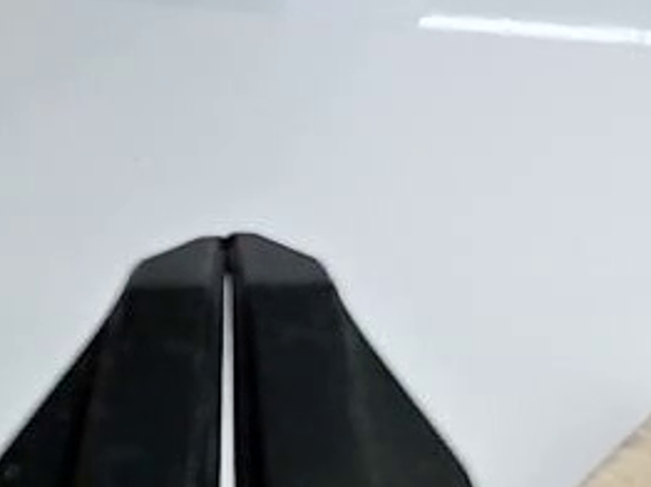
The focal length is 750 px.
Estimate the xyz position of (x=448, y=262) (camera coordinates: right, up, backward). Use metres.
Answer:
(0.038, -0.006, -0.248)

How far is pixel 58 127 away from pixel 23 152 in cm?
2.2

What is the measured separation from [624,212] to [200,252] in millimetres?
221

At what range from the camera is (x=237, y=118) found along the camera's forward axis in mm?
306

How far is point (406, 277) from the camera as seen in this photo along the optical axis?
240mm

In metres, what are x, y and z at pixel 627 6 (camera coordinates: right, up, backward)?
(0.161, 0.129, -0.440)

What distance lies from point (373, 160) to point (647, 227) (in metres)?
0.094

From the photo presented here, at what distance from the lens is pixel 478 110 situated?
0.329 meters

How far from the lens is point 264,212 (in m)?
0.257

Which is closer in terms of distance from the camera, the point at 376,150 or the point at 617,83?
the point at 376,150

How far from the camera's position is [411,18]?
40.4cm

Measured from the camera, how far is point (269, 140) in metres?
0.294

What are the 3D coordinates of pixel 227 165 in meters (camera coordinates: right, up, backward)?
(-0.037, 0.029, -0.278)

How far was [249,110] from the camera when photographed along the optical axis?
12.30 inches

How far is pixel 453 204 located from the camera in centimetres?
27.3

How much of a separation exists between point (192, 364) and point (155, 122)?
0.237 metres

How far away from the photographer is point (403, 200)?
27.3 cm

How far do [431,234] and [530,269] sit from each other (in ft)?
0.105

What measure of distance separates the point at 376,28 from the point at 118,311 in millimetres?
336
